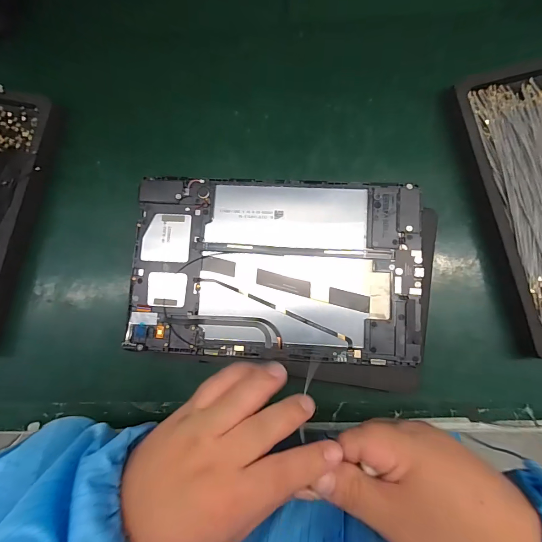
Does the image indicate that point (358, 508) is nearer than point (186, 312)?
Yes

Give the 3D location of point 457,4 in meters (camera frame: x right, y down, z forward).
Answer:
(0.183, -0.261, 0.315)

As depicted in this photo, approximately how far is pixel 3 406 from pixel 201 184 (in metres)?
0.268

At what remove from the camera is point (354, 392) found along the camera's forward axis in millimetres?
280

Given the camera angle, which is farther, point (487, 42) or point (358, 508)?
point (487, 42)

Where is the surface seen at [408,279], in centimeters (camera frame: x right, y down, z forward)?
(11.2, 0.6, 26.3)

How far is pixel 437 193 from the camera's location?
0.969 feet

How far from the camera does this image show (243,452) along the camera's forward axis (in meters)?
0.178

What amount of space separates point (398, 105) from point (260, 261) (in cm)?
19.8

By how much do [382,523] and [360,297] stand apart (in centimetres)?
14.8

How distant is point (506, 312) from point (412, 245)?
4.01 inches

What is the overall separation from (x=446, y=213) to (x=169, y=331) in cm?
26.6

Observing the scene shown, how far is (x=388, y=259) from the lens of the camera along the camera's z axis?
0.266 m

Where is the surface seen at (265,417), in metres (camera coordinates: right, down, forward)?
(-0.003, 0.083, 0.188)

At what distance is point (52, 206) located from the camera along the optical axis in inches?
12.50

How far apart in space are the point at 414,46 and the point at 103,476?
42.1 centimetres

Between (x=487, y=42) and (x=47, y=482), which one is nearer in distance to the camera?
(x=47, y=482)

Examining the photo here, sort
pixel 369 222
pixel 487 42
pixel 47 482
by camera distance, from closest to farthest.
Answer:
pixel 47 482 → pixel 369 222 → pixel 487 42

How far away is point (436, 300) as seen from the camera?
11.32 inches

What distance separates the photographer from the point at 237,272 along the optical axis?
0.279m

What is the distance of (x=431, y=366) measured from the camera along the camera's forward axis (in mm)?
284

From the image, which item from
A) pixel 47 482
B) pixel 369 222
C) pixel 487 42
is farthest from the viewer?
pixel 487 42

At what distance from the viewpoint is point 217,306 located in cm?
27.8
